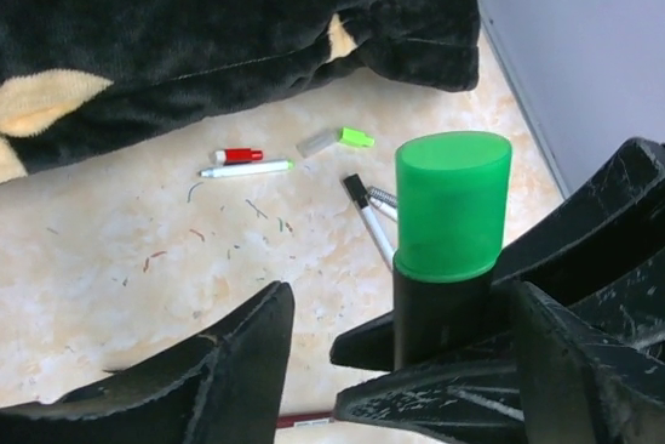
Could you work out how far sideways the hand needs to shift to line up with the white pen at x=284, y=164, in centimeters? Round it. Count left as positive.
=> +11
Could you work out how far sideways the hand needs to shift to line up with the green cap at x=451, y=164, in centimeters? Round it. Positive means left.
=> -1
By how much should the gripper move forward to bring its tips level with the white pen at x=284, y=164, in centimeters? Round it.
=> 27
